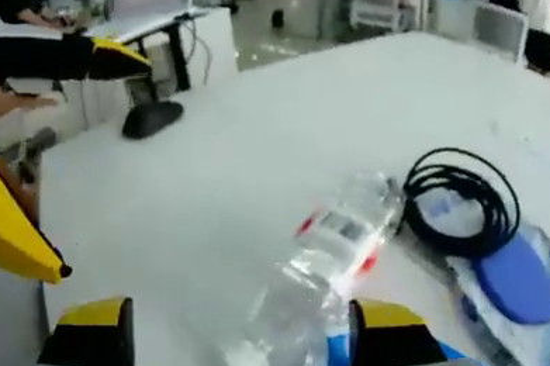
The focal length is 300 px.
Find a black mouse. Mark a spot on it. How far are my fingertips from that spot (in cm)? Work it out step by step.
Where the fingertips would meet: at (264, 293), depth ≈ 12.8 cm
Black mouse: at (146, 117), depth ≈ 40.5 cm
Ahead = object depth − fingertip depth = 40.5 − 12.8 = 27.7 cm
Right of the fingertips ≈ -14.3 cm
Down from the fingertips ≈ -13.3 cm
Distance = √(ahead² + right² + down²) = √(27.7² + (-14.3)² + (-13.3)²) = 33.9 cm
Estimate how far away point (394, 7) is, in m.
2.266
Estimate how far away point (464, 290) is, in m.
0.151
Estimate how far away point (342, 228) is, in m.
0.166
